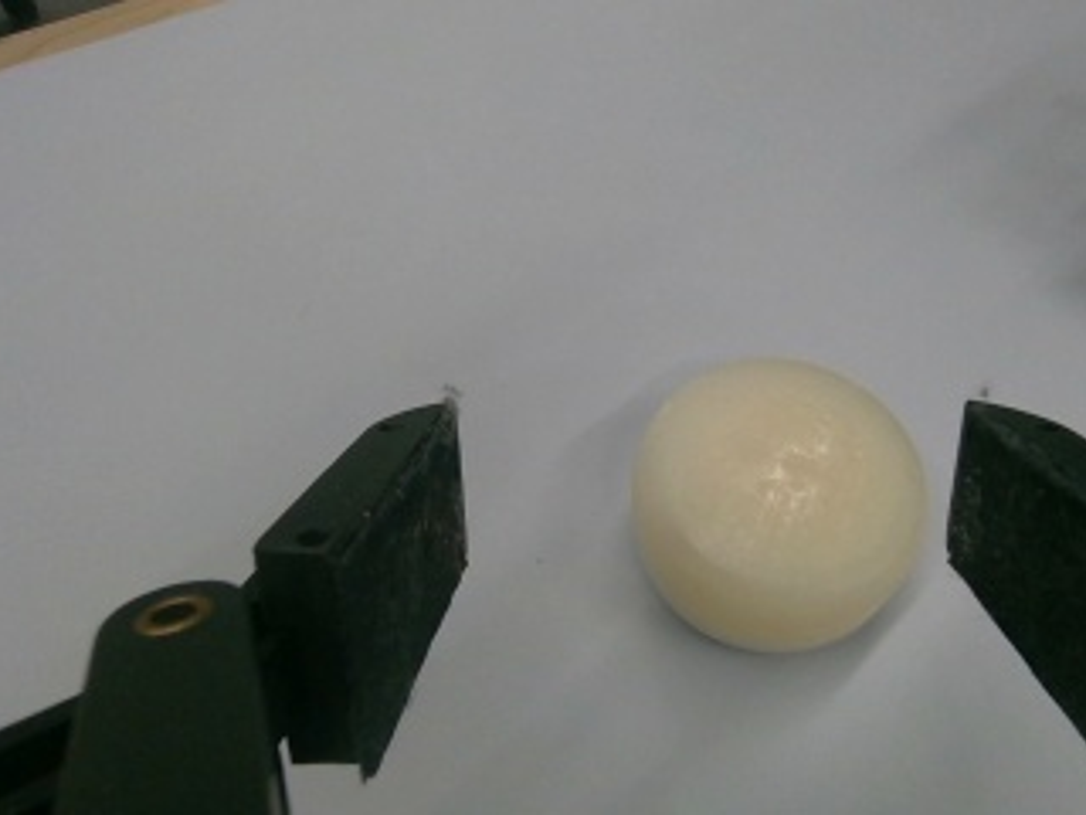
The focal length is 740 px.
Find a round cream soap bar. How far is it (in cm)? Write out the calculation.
Location: (778, 490)
Edges: (780, 361), (780, 650)
Apparent span = 650 - 361 = 289 px
Physical span ≈ 6.6 cm
Depth = focal length · physical span / apparent span = 740 · 6.6 / 289 = 16.9 cm
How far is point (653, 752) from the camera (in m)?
0.16
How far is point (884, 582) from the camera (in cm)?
15.3
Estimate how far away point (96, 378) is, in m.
0.21
